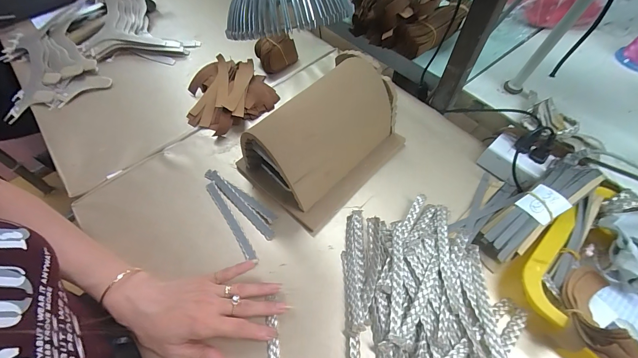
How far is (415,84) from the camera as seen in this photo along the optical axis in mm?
502

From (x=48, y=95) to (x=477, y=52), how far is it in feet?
2.32

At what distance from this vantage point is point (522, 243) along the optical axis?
329mm

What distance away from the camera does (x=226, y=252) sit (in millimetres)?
370

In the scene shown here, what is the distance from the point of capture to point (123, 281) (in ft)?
1.02

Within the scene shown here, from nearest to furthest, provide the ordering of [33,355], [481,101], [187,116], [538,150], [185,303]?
1. [33,355]
2. [185,303]
3. [538,150]
4. [481,101]
5. [187,116]

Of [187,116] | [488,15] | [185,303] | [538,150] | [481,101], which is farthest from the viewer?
[187,116]

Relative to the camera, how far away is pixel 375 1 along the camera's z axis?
0.45m

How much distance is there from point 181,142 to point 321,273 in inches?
11.94

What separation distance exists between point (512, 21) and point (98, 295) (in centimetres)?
71.3

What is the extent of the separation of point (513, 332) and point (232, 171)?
0.40 m

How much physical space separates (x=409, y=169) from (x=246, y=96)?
286 millimetres

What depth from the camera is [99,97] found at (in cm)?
53.2

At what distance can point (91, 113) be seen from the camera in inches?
20.08

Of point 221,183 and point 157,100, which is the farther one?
point 157,100

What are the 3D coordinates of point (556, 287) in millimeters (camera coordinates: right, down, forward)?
(265, 122, 324)

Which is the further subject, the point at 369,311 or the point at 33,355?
the point at 369,311

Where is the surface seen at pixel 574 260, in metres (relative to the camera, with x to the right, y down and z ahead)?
(0.292, 0.093, 0.333)

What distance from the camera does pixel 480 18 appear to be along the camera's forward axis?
342mm

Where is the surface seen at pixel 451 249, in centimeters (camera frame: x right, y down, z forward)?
(15.5, 8.3, 33.9)

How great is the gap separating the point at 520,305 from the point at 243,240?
0.33 meters

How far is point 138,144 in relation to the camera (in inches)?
18.46

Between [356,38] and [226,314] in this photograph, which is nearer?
[226,314]
